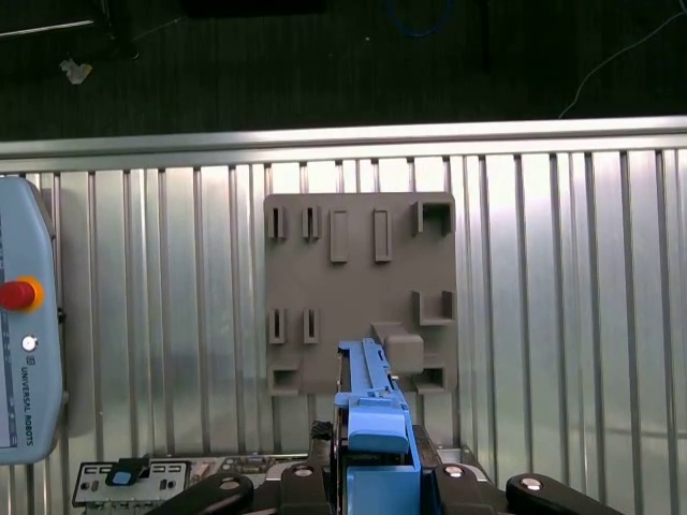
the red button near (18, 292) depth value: 40.8 centimeters.
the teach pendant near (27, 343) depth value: 42.6 centimeters.
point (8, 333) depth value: 42.7 centimeters.
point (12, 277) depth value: 42.7 centimeters.
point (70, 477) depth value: 46.7 centimeters.
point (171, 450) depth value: 46.7 centimeters.
